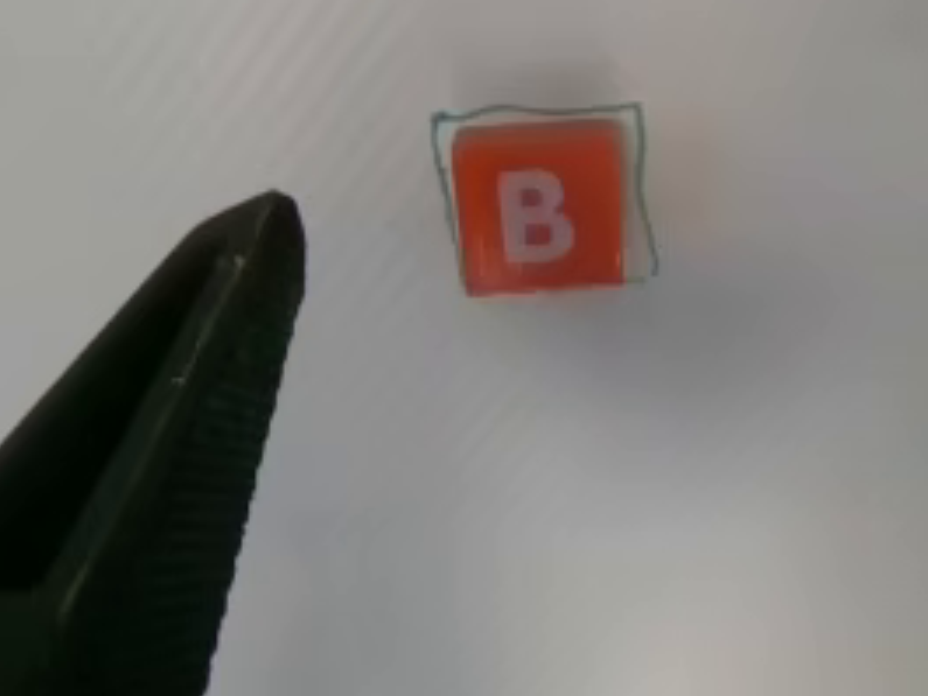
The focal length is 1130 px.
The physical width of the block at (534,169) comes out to 1.2 inches.
